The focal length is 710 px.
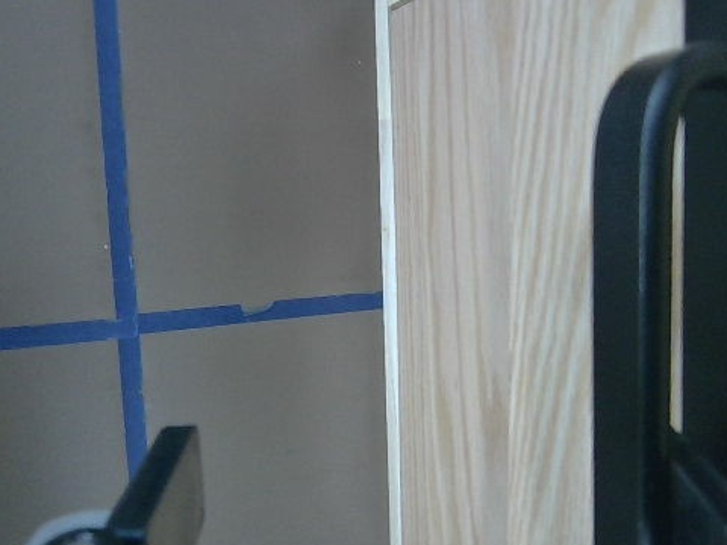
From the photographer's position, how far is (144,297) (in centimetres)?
33.4

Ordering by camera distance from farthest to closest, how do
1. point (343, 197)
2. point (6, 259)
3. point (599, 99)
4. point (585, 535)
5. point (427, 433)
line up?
point (343, 197)
point (427, 433)
point (6, 259)
point (585, 535)
point (599, 99)

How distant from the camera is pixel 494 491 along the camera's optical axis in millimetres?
287

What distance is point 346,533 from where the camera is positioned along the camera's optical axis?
1.289 feet

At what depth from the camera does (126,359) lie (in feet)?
1.10

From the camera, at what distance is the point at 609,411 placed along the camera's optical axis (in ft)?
0.43

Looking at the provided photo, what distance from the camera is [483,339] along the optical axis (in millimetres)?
285

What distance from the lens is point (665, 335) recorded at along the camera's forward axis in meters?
0.13

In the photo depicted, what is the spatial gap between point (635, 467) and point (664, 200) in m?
0.05

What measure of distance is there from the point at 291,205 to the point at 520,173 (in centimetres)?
14.6

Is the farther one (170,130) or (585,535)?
(170,130)

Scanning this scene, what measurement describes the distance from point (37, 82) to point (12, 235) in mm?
67

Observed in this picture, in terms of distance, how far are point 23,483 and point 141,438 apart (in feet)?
0.18

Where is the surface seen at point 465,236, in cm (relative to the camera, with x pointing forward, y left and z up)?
(29.3, -4.2, 1.5)

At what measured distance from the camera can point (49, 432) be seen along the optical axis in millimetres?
326

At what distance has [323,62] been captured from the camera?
13.78 inches

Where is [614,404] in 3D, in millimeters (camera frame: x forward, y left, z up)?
(131, -46, -25)

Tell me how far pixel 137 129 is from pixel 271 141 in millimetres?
63

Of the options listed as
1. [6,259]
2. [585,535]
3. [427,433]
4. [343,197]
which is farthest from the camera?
[343,197]

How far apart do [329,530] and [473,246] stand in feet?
0.64

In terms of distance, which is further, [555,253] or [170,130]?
[170,130]

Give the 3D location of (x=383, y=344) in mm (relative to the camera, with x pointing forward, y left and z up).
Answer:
(386, -11, -39)

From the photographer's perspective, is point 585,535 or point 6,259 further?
point 6,259
